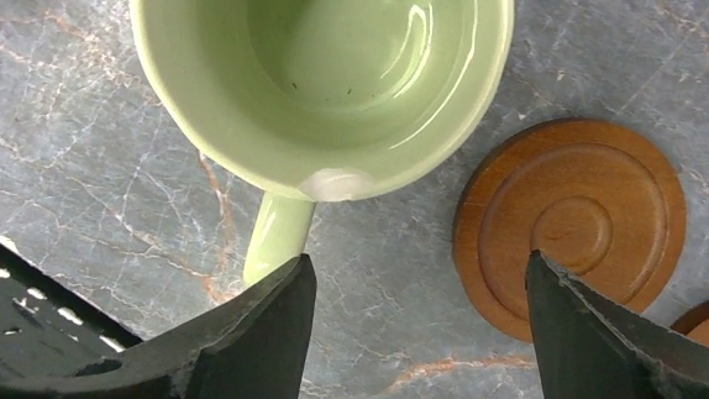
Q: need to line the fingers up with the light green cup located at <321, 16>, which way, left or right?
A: The answer is left.
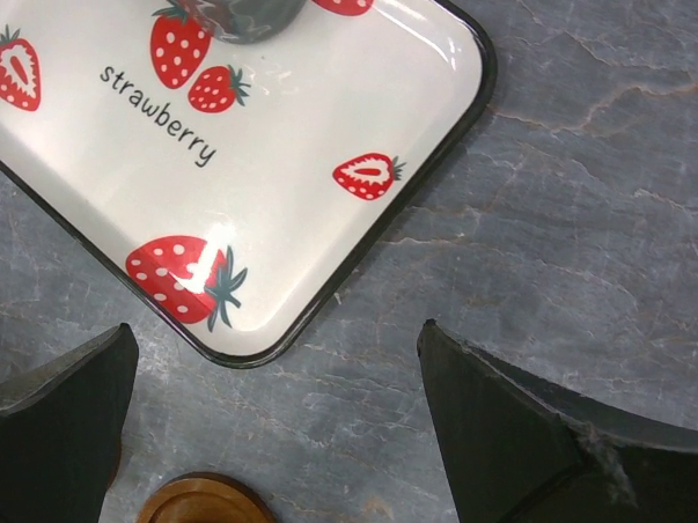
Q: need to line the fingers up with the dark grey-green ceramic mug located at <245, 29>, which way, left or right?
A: The answer is left.
